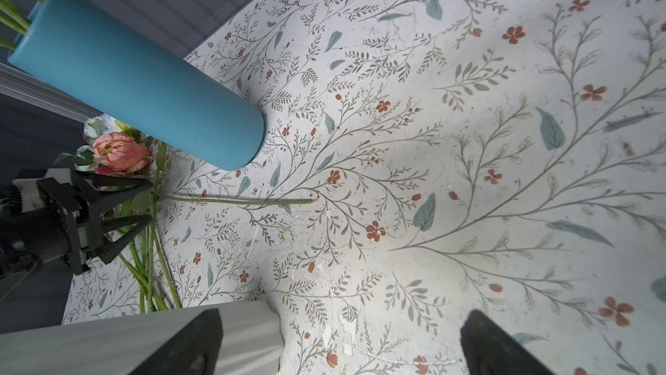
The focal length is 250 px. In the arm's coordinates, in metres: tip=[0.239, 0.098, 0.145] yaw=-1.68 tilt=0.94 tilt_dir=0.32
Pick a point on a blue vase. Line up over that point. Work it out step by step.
Blue vase: pixel (80, 50)
Spot straight below the gripper: (421, 300)
Gap right in the image ~ -0.205 m
Gap up in the image ~ 0.178 m
Image right, in the arm's axes = (cos(yaw), sin(yaw)) = (cos(-1.68), sin(-1.68)) = (-0.109, -0.994)
Image up, in the arm's axes = (-sin(yaw), cos(yaw)) = (0.994, -0.109)
Move = gap right * image right + gap up * image up = -0.205 * (-0.109, -0.994) + 0.178 * (0.994, -0.109) = (0.199, 0.184) m
New position = tip + move = (0.239, 0.098) + (0.199, 0.184) = (0.438, 0.282) m
Length of the move = sqrt(0.199**2 + 0.184**2) = 0.271 m
Already lined up (within 0.02 m)? 0.271 >= 0.02, so no
